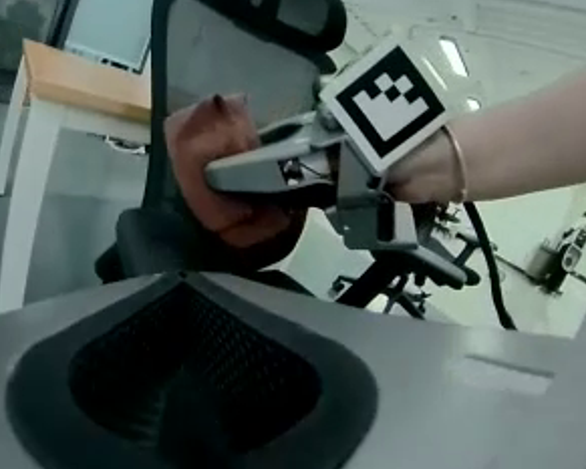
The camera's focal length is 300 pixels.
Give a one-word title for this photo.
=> Gripping
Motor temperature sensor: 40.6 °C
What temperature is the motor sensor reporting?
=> 40.6 °C
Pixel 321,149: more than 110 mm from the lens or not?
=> Yes.
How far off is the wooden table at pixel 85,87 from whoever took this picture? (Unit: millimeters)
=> 370
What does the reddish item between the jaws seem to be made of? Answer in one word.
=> Fabric
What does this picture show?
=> A gripper with a black-and-white square marker on it holds a reddish cloth in front of a black office chair, with a person's arm reaching in from the right.
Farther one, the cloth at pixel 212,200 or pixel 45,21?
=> pixel 45,21
